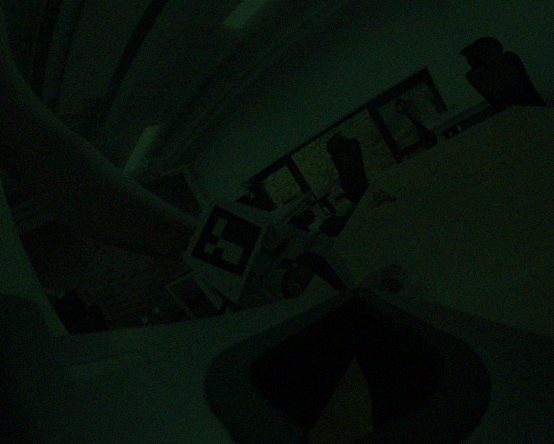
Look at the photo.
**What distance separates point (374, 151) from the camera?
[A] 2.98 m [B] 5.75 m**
[A] 2.98 m

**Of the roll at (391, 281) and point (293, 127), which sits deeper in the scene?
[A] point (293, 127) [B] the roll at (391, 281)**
[A] point (293, 127)

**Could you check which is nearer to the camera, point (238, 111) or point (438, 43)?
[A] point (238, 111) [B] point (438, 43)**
[B] point (438, 43)

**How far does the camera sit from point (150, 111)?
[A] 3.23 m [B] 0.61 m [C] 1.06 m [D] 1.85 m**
[A] 3.23 m

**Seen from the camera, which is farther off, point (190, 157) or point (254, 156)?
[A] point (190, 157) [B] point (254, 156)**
[A] point (190, 157)

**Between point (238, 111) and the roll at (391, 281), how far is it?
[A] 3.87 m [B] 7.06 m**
[A] 3.87 m

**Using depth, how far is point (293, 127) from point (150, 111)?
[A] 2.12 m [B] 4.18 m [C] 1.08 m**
[A] 2.12 m

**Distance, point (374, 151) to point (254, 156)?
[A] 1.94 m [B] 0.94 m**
[A] 1.94 m

